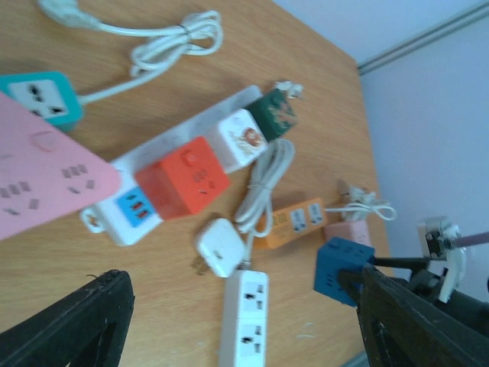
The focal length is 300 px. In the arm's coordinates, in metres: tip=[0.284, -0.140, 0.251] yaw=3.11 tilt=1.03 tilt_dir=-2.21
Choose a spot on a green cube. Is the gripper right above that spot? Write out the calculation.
Green cube: pixel (272, 112)
Spot straight below the gripper: (57, 280)
Offset right in the image ≈ 0.184 m
Offset up in the image ≈ 0.206 m
Image right, in the arm's axes = (cos(yaw), sin(yaw)) = (cos(3.11), sin(3.11)) = (-1.000, 0.032)
Image up, in the arm's axes = (-sin(yaw), cos(yaw)) = (-0.032, -1.000)
Move = offset right · image right + offset up · image up = 0.184 · (-1.000, 0.032) + 0.206 · (-0.032, -1.000) = (-0.191, -0.200) m
New position = tip + move = (0.284, -0.140) + (-0.191, -0.200) = (0.093, -0.340) m
Distance to move = √((-0.191)² + (-0.200)²) = 0.277 m
Lined up (within 0.02 m)? 0.277 ≥ 0.02, so no
